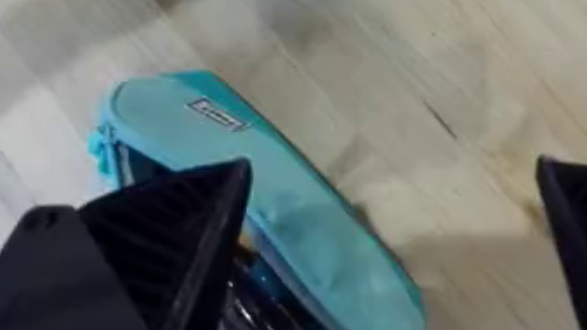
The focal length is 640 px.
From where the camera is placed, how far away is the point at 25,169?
440mm

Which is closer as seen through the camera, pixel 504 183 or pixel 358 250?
pixel 358 250

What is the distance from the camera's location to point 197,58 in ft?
1.399

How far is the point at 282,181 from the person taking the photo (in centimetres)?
33.7

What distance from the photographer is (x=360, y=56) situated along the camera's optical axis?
0.406 m

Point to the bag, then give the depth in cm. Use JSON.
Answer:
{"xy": [292, 217], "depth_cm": 32.4}

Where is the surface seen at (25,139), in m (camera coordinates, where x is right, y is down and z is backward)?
(-0.172, -0.018, -0.442)

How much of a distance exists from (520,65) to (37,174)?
0.318 meters

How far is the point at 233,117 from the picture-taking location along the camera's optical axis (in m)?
0.367

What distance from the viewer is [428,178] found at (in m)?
0.391

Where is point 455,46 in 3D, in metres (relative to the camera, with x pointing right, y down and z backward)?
(0.104, -0.077, -0.395)

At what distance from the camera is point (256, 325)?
0.363m

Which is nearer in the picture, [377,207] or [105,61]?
[377,207]

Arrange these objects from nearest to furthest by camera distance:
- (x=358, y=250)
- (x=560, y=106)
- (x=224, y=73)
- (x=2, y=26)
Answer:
(x=358, y=250) < (x=560, y=106) < (x=224, y=73) < (x=2, y=26)

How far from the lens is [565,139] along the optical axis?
377 mm

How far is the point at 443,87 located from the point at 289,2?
11.7cm

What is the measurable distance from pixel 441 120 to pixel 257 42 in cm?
13.1

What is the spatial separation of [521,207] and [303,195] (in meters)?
0.141
